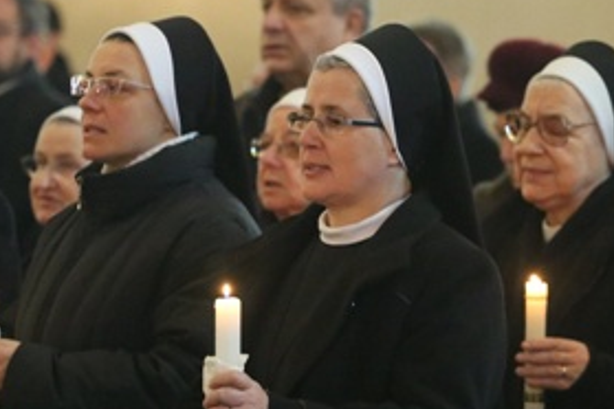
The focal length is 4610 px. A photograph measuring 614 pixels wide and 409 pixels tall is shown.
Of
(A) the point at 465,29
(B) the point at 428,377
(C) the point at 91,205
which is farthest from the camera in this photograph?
(A) the point at 465,29

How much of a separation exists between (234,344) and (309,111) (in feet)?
3.63

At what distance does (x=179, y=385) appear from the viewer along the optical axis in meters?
9.45

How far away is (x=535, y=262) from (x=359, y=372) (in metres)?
2.53

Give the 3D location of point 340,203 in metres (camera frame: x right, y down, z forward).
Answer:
(0.06, 0.00, 8.78)

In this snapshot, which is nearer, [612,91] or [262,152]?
[612,91]

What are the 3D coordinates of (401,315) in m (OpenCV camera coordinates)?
(0.17, 0.21, 8.51)

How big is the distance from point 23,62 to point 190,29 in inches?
314

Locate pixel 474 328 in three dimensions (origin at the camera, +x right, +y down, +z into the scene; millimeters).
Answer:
(306, 228, 8439)

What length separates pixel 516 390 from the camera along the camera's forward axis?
429 inches

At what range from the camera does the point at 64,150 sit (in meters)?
14.2

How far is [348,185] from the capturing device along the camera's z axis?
28.6 feet

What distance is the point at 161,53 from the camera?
1009 centimetres

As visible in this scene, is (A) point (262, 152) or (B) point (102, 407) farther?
(A) point (262, 152)

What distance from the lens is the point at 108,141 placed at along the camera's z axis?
10.0m

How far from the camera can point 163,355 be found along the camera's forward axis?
31.3 feet

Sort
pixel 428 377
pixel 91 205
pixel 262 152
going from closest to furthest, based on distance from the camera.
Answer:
pixel 428 377 < pixel 91 205 < pixel 262 152

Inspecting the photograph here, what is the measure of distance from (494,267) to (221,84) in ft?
5.90

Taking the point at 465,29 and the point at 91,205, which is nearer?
the point at 91,205

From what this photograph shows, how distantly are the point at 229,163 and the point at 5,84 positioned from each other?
7572 millimetres

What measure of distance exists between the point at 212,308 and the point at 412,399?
127cm

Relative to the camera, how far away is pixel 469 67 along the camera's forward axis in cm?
1594

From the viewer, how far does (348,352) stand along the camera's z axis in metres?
8.60
